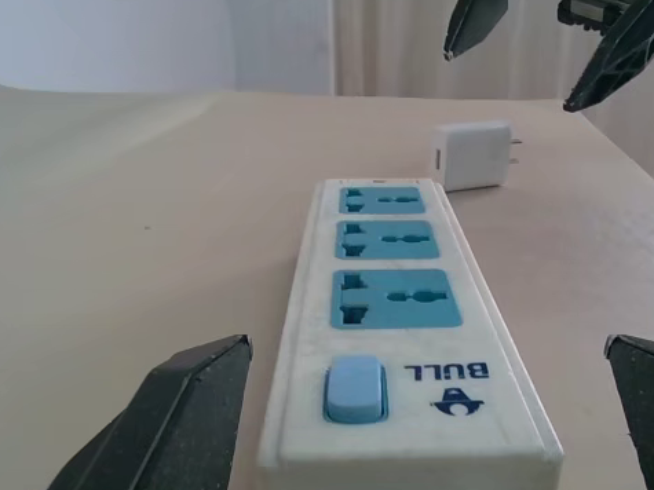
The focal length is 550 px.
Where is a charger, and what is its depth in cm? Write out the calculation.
Position in the image: (472, 150)
Opposite edges: (432, 159), (510, 153)
Size in the image = sqrt((510 - 432)^2 + (159 - 153)^2) = 78 px
True size: about 5.0 cm
Depth = focal length * true size / size in the image = 550 * 5.0 / 78 = 35.3 cm
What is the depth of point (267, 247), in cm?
26.1
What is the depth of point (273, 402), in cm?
11.2
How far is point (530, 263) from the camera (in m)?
0.25
